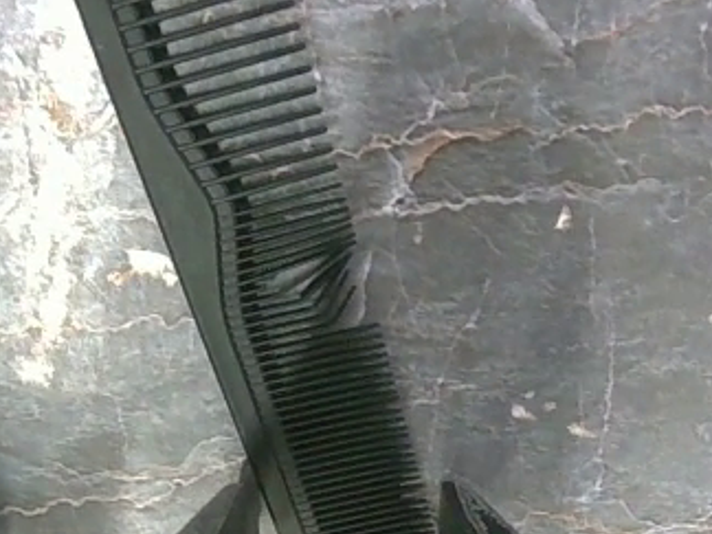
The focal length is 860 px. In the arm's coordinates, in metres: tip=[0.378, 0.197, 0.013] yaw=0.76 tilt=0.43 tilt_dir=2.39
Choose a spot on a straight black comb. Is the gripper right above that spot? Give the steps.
Straight black comb: at (238, 185)
Where the gripper would land: (350, 496)
Offset right in the image ≈ -0.016 m
Offset up in the image ≈ 0.055 m
Image right, in the arm's axes = (cos(yaw), sin(yaw)) = (cos(0.76), sin(0.76)) = (0.725, 0.689)
Image up, in the arm's axes = (-sin(yaw), cos(yaw)) = (-0.689, 0.725)
Move = offset right × image right + offset up × image up = -0.016 × (0.725, 0.689) + 0.055 × (-0.689, 0.725) = (-0.049, 0.029) m
New position = tip + move = (0.378, 0.197) + (-0.049, 0.029) = (0.329, 0.226) m
Distance to move = √((-0.049)² + 0.029²) = 0.057 m
Lined up (within 0.02 m)? 0.057 ≥ 0.02, so no
